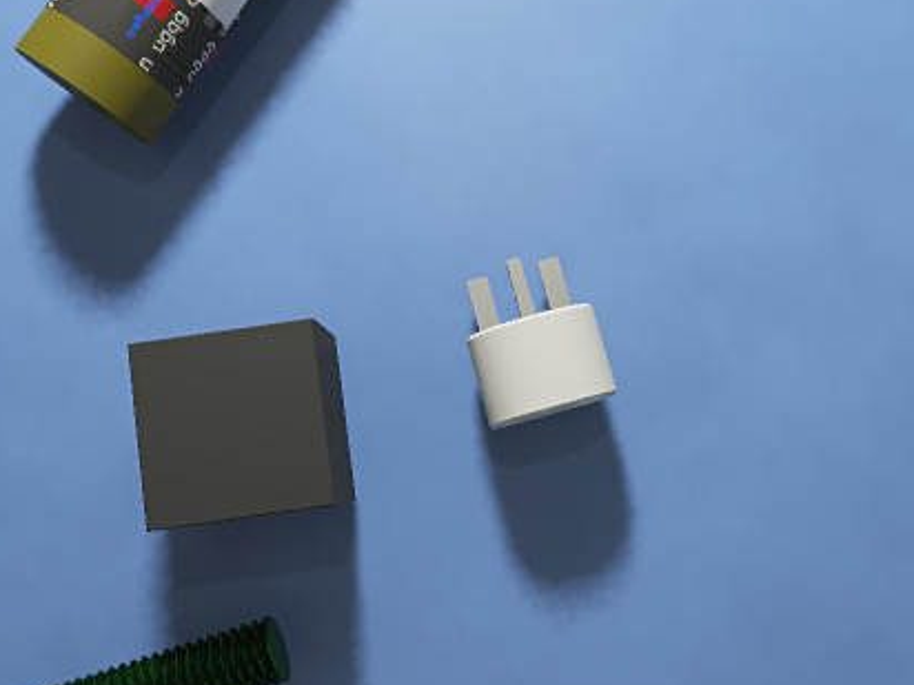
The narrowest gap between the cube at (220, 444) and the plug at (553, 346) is 4.0 cm.
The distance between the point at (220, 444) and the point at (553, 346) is 9.3 cm.
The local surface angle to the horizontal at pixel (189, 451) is 0 deg.
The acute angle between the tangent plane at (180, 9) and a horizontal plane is 41 deg.
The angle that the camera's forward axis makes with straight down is 6 deg.
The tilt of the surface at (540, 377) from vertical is 88 deg.
